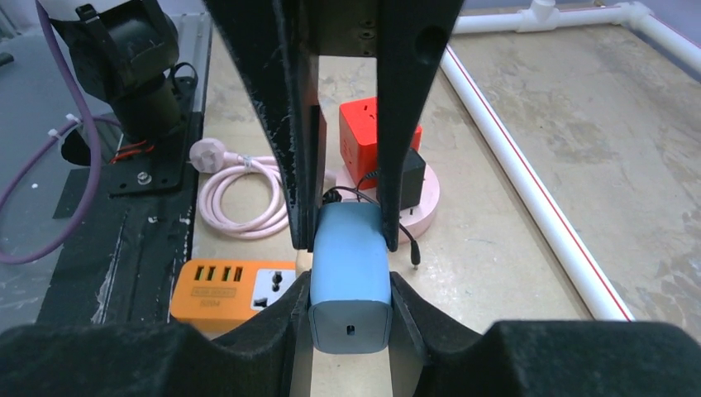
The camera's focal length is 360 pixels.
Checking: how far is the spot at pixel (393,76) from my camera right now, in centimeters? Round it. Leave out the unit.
9

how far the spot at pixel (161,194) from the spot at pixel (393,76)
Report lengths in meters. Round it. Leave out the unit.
0.35

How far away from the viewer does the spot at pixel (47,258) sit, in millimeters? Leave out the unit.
314

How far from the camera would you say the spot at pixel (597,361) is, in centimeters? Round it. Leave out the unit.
4

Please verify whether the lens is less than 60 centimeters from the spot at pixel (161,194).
Yep.

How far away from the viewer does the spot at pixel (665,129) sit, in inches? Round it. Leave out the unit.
18

